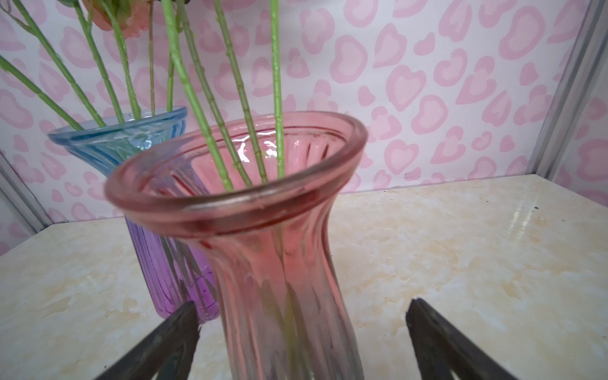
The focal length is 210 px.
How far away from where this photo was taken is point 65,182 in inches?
20.08

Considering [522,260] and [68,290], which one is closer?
[522,260]

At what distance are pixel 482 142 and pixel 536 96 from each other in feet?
0.366

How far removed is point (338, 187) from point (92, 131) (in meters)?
0.174

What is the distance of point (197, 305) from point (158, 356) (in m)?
0.194

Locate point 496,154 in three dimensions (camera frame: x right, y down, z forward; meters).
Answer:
(0.422, -0.075, 0.461)

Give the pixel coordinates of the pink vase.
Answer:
(279,246)

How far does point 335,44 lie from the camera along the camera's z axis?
0.383m

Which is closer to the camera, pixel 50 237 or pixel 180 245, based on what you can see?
pixel 180 245

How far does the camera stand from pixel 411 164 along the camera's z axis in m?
0.475

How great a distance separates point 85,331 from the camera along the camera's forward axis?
0.265 metres

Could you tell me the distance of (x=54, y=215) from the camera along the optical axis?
553 mm

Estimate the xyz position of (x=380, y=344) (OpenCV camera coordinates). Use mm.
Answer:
(79, 145, 213)

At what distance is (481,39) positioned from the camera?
37.3 centimetres

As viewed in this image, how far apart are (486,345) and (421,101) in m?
0.378

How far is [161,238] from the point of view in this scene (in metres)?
0.208

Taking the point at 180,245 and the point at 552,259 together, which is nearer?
the point at 180,245

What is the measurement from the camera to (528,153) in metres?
0.459
